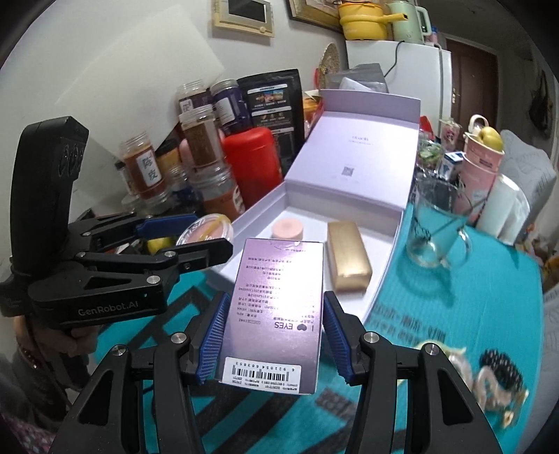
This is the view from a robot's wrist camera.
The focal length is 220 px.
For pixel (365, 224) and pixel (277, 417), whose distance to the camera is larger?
pixel (365, 224)

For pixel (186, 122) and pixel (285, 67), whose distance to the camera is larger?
pixel (285, 67)

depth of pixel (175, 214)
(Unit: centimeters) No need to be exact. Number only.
33

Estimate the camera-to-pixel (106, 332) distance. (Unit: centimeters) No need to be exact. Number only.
25

